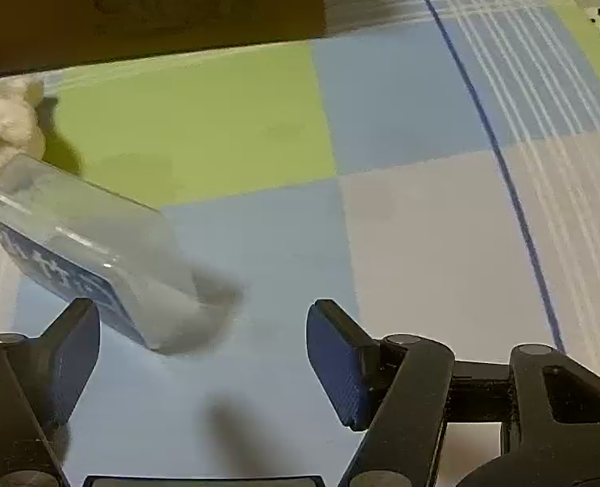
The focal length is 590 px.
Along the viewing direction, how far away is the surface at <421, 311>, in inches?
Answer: 9.0
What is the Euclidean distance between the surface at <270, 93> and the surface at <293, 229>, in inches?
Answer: 3.3
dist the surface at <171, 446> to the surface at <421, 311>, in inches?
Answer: 4.1
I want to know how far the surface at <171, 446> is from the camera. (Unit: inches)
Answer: 8.3
